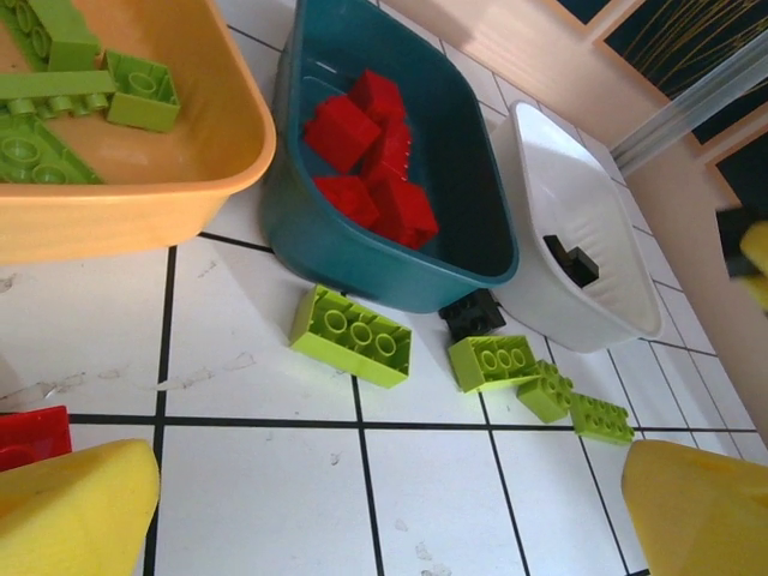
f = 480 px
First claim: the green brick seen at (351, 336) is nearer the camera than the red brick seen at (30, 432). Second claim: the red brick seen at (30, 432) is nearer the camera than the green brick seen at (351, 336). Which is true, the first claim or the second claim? the second claim
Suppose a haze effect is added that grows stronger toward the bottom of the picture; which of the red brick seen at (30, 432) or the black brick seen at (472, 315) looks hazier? the red brick
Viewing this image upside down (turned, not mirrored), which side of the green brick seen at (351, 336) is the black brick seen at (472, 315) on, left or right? left
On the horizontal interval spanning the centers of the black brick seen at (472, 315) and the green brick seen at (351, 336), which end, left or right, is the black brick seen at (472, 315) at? right
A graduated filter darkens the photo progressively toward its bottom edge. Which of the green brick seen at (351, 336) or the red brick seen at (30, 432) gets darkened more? the red brick
